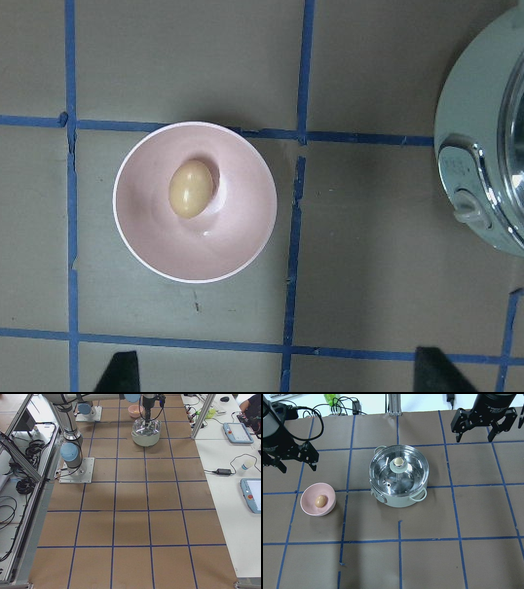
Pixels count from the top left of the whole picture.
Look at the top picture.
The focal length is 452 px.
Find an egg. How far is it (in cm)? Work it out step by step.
Position in the image: (190, 189)
Opposite edges: (172, 207), (210, 170)
Apparent span = sqrt((210 - 172)^2 + (207 - 170)^2) = 53 px
Actual span: about 5.1 cm
Distance from the camera = focal length * actual span / apparent span = 452 * 5.1 / 53 = 43.5 cm
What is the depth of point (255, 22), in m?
0.443
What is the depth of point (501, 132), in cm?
32.8
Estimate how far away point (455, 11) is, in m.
0.436
